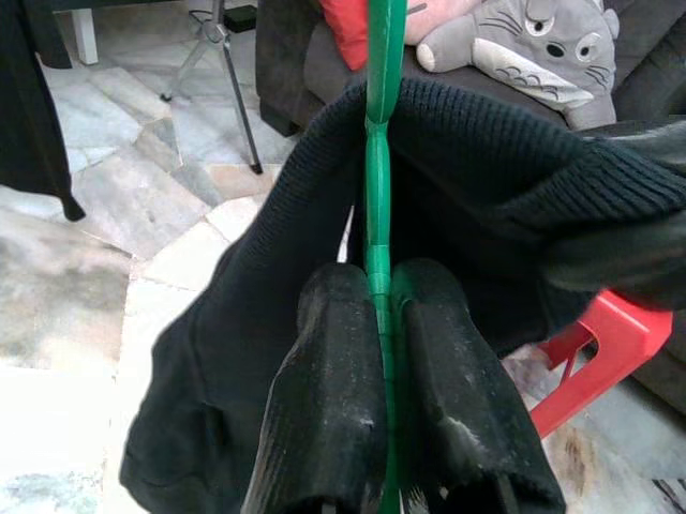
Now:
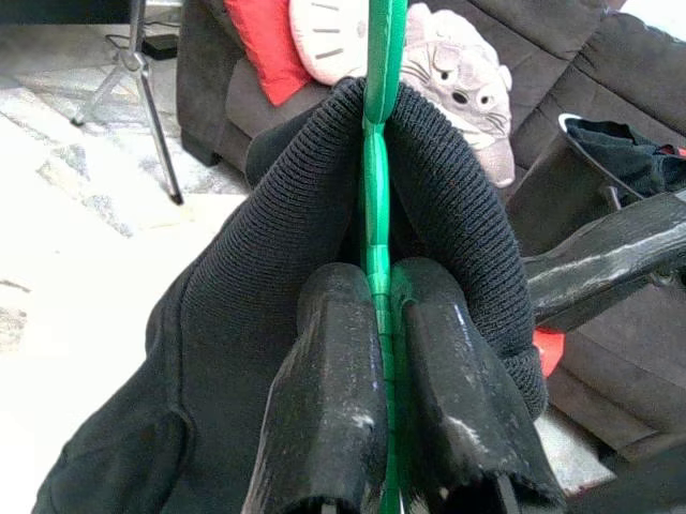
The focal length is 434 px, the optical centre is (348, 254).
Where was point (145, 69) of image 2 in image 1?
[227, 40]
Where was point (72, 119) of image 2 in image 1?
[161, 94]
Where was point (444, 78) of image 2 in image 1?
[538, 29]
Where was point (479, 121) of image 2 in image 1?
[577, 76]
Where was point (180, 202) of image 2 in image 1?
[260, 172]
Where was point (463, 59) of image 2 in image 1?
[561, 5]
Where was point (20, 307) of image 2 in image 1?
[123, 270]
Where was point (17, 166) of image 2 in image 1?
[116, 141]
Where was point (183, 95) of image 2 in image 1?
[262, 65]
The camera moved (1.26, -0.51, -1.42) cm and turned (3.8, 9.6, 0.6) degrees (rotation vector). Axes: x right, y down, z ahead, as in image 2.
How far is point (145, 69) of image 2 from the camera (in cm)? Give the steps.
Match in image 1: (227, 40)
Lens distortion: small
With the camera's turn undone = (227, 40) rotated by (-3.8, -9.6, -0.6) degrees = (147, 64)
Parallax in y = 64 - 69 = -5 px, too small to triangulate
Estimated depth: about 102.0 cm
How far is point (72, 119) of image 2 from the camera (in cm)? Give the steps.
Match in image 1: (161, 94)
Lens distortion: small
With the camera's turn undone = (161, 94) rotated by (-3.8, -9.6, -0.6) degrees = (71, 115)
Parallax in y = 115 - 119 = -4 px, too small to triangulate
Estimated depth: about 122.9 cm
